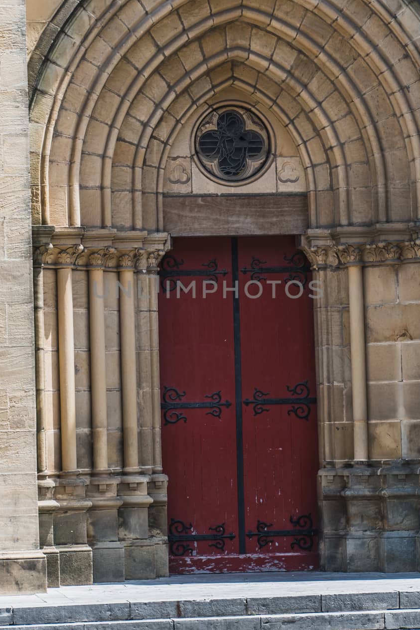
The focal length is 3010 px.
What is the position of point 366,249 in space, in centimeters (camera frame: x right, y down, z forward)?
(128, -54, 2453)

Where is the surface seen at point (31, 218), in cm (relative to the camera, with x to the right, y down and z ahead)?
(-134, -73, 2266)

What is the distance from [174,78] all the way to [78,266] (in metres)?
1.87

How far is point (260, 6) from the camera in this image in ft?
80.6

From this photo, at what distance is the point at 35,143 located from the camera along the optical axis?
23190 mm

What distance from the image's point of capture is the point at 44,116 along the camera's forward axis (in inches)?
917

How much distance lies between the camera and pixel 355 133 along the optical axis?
81.3ft

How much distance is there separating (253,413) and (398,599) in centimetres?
567

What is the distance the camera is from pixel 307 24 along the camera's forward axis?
24.5 meters

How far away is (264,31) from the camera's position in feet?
81.5

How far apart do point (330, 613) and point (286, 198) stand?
6445mm

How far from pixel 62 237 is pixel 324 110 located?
2.70 metres

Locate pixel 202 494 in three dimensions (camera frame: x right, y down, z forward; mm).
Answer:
(-66, 1486, 24937)

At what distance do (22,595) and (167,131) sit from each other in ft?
17.1

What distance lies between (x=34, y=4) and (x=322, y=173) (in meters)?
3.12

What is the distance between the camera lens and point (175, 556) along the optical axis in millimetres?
24769

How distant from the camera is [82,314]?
23.9 metres

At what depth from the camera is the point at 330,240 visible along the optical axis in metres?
24.8
